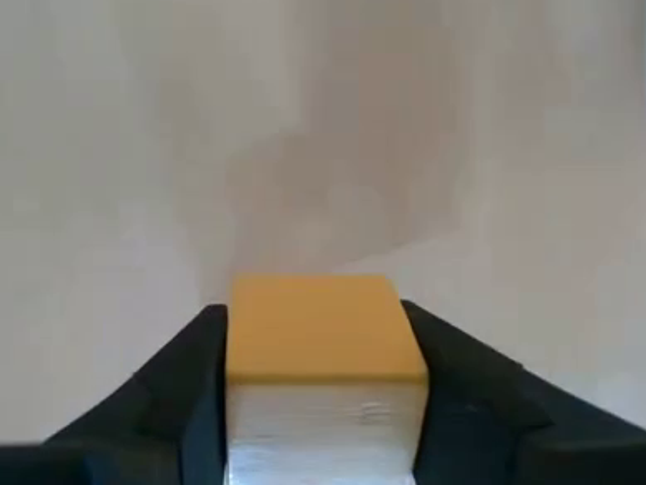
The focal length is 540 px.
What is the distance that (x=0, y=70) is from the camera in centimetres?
14.6

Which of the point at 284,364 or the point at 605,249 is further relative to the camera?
the point at 605,249

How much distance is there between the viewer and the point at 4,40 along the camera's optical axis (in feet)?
0.470

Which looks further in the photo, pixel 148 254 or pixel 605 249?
pixel 605 249

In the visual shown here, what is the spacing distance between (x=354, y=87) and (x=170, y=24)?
2.38 inches

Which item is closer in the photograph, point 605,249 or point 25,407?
point 25,407

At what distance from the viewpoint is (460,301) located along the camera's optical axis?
214 millimetres

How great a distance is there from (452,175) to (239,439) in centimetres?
13.7

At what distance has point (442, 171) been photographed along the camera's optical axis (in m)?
0.193

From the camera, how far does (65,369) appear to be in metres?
0.182

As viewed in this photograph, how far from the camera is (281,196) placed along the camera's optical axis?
0.181 meters

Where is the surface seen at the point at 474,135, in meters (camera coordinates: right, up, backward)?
(0.051, 0.037, -0.192)

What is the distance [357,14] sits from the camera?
0.550 ft

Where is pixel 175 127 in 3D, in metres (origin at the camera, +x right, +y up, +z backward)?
(-0.046, 0.036, -0.164)

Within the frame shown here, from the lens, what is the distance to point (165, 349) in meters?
0.082

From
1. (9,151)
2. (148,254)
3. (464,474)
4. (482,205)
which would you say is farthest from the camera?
(482,205)

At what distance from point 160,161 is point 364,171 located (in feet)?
0.223

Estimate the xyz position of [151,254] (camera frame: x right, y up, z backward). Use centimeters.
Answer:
(-5.8, -0.4, -17.6)

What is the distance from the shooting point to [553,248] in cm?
21.6

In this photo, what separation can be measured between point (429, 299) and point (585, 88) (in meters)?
0.090

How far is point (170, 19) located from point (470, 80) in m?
0.099

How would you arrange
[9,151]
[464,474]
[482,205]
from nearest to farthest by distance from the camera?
[464,474], [9,151], [482,205]

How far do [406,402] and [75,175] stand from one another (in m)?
0.127
